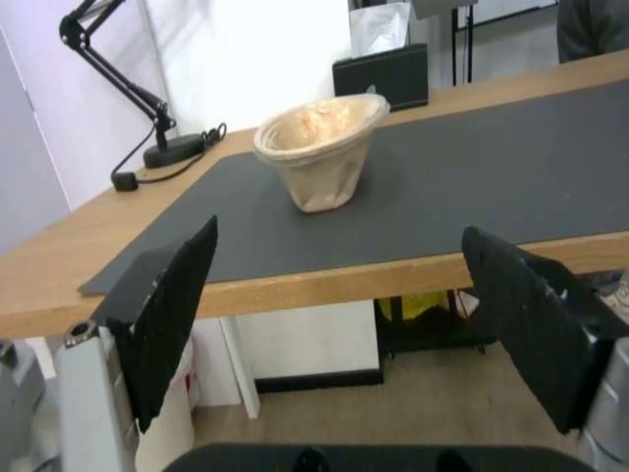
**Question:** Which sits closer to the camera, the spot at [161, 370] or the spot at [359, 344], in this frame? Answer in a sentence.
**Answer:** The spot at [161, 370] is the nearer one.

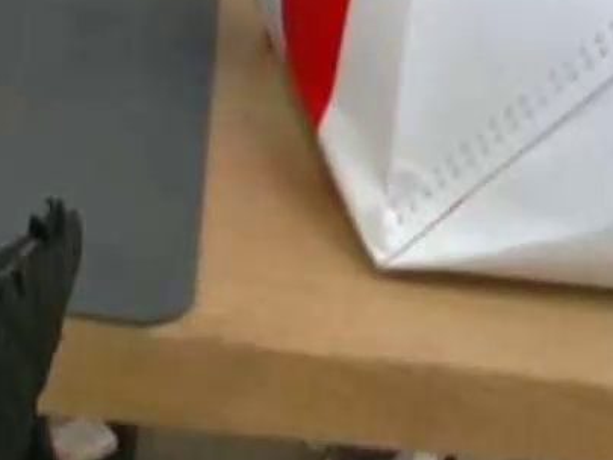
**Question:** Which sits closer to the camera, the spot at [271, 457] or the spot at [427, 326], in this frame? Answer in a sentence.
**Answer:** The spot at [427, 326] is the nearer one.

